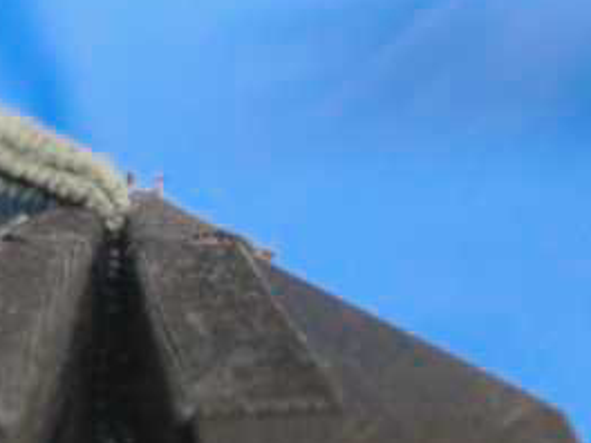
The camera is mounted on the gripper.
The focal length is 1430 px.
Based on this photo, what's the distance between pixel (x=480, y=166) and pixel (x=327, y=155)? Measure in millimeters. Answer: 46
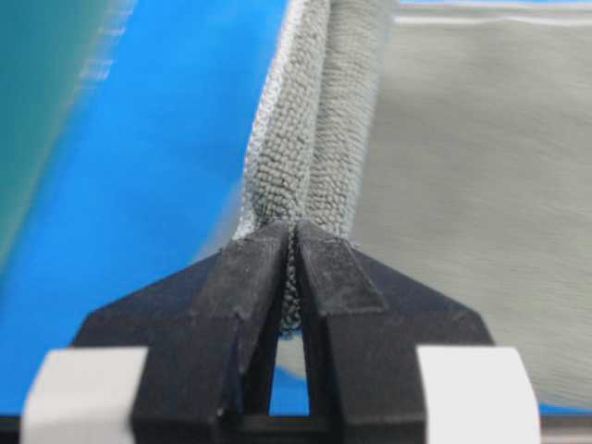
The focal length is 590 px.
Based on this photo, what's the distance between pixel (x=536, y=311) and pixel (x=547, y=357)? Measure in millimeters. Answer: 20
